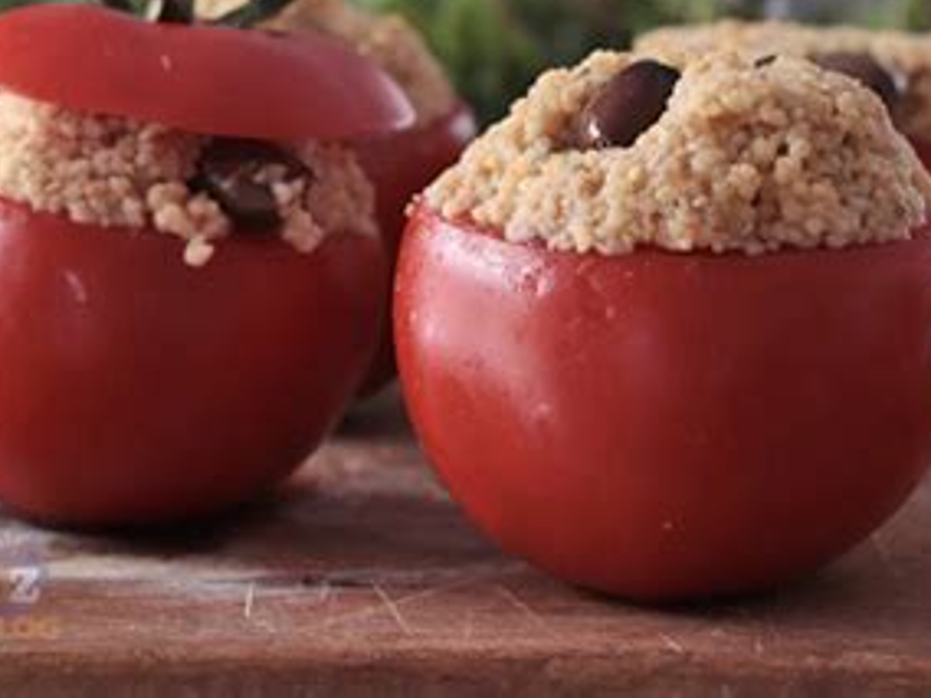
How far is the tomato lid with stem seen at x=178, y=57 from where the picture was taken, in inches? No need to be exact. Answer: 21
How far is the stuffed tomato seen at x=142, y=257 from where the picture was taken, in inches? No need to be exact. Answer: 21
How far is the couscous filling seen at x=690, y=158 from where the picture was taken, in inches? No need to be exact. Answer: 20
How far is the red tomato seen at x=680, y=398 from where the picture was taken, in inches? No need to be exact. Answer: 19
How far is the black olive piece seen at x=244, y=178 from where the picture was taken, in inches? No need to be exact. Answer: 21
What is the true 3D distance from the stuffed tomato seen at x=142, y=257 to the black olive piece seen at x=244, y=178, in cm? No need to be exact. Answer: 2
